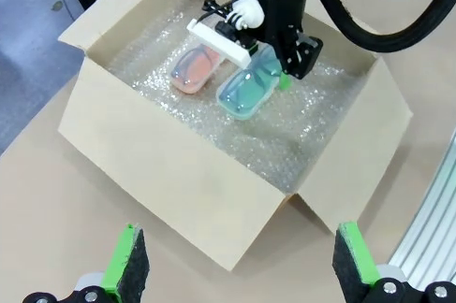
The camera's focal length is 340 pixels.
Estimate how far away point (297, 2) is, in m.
0.353
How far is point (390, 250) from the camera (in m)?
0.458
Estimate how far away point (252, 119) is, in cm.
52.1
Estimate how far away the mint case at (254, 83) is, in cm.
48.8
